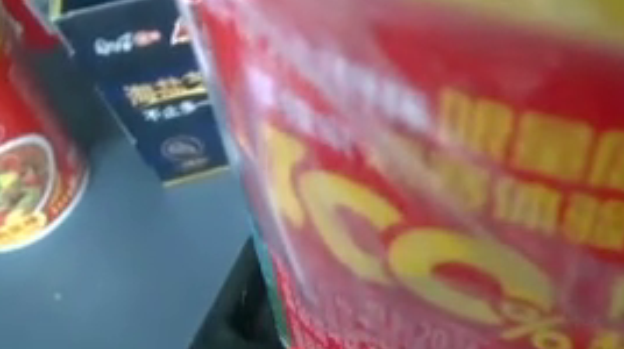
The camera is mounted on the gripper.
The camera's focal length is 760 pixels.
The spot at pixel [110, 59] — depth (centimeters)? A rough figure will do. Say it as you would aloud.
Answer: twenty-nine centimetres
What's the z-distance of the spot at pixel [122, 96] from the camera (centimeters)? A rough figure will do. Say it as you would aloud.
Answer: thirty-one centimetres
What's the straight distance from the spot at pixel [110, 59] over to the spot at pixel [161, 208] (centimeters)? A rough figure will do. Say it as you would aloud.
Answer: eight centimetres
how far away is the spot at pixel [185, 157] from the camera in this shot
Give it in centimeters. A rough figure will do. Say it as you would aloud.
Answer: thirty-four centimetres
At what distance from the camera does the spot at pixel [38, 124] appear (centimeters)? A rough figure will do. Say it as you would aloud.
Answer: thirty-three centimetres
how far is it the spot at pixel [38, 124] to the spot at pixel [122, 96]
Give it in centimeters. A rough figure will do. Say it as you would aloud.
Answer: four centimetres
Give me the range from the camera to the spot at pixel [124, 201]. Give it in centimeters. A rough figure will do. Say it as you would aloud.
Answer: thirty-six centimetres
